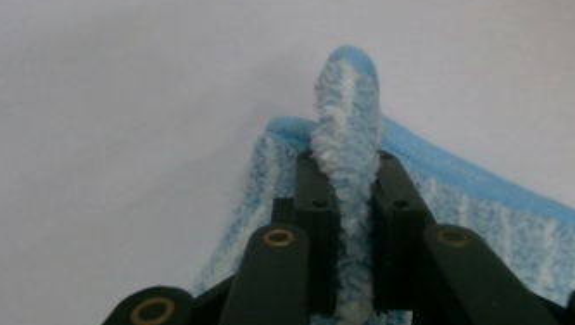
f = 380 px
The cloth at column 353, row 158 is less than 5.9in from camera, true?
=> Yep
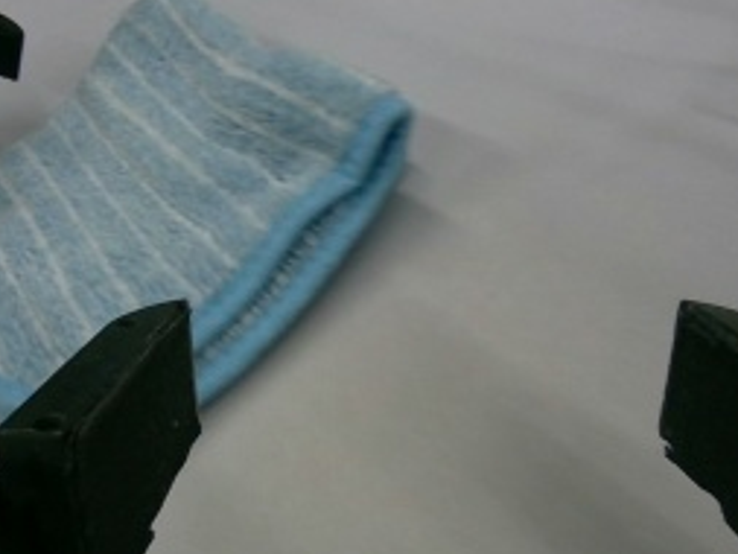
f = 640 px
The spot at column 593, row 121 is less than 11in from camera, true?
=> Yep
